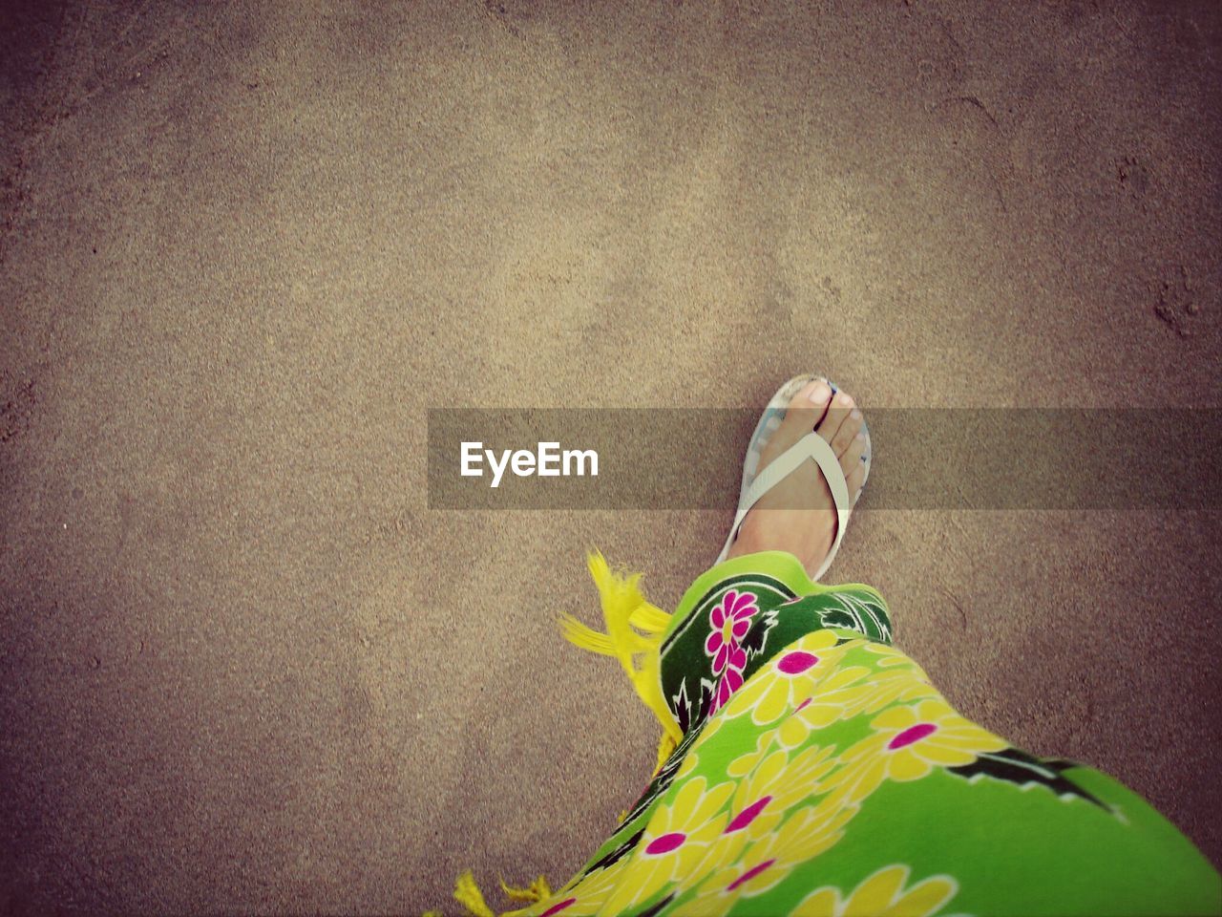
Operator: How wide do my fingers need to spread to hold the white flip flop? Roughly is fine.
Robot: approximately 0.10 metres
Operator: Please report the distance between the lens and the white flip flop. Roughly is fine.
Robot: approximately 0.60 metres
